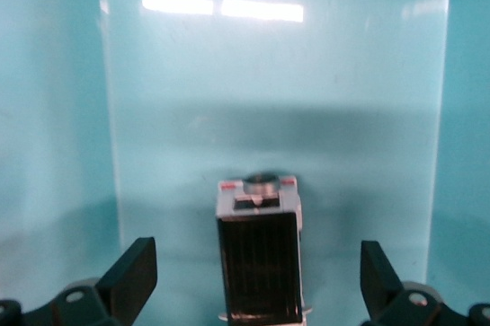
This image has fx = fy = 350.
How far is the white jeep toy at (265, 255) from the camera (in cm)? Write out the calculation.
Real size ≈ 4.3 cm
Edge pixels: (221, 259), (300, 253)
Size in the image = √((300 − 221)² + (259 − 253)²) = 79 px
Distance = focal length × real size / size in the image = 350 × 4.3 / 79 = 19.1 cm
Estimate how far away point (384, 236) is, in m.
0.251
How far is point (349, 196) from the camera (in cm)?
24.4
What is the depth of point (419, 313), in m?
0.098
